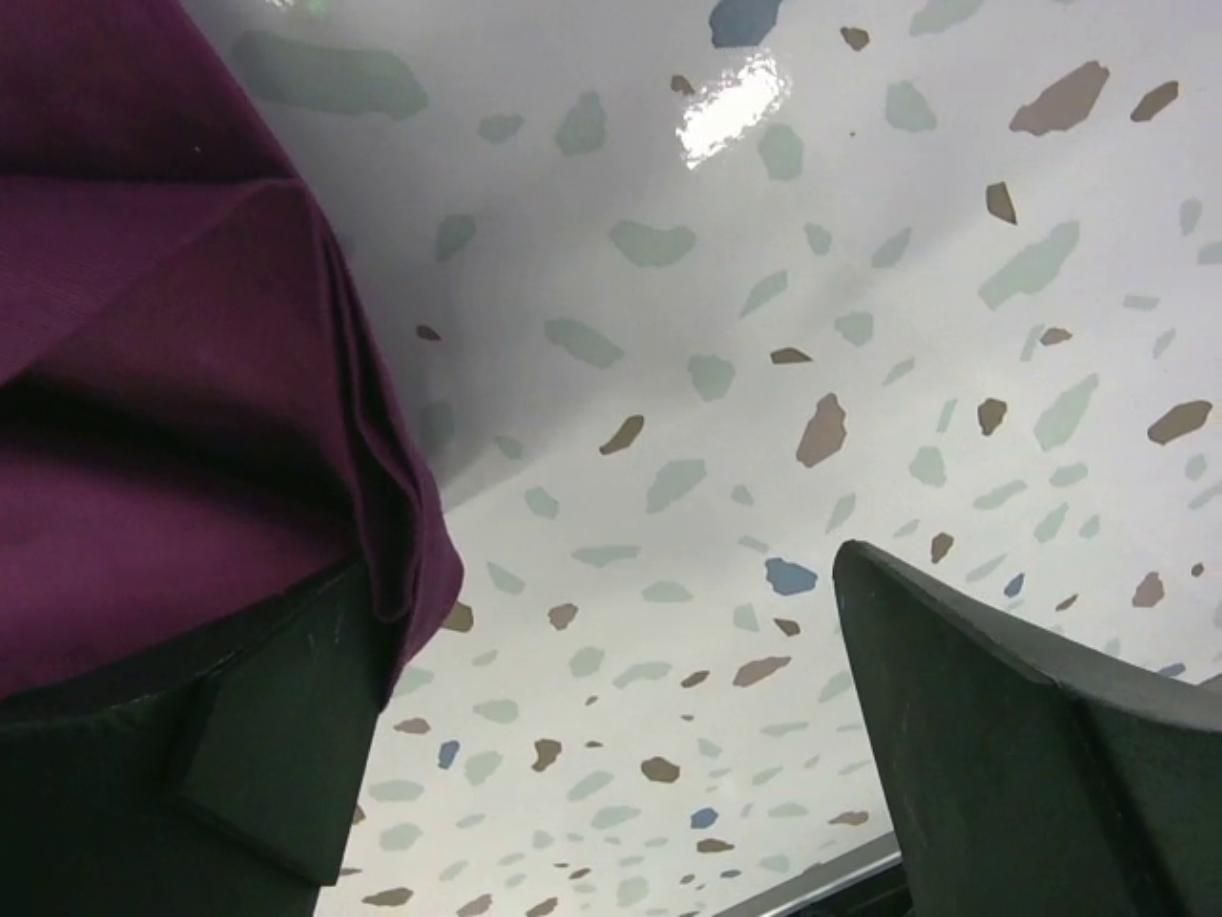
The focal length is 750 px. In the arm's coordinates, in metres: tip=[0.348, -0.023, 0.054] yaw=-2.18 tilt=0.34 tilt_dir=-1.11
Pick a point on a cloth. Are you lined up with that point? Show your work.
Cloth: pixel (205, 447)
Going straight down, the gripper lands at: (590, 440)
Gap right in the image: about -0.085 m
Gap up in the image: about 0.013 m
Image right, in the arm's axes = (cos(yaw), sin(yaw)) = (cos(-2.18), sin(-2.18)) = (-0.572, -0.820)
Image up, in the arm's axes = (-sin(yaw), cos(yaw)) = (0.820, -0.572)
Move = gap right * image right + gap up * image up = -0.085 * (-0.572, -0.820) + 0.013 * (0.820, -0.572) = (0.059, 0.062) m
New position = tip + move = (0.348, -0.023) + (0.059, 0.062) = (0.407, 0.039) m
Length of the move = sqrt(0.059^2 + 0.062^2) = 0.086 m
Lined up (within 0.02 m)? 0.086 >= 0.02, so no
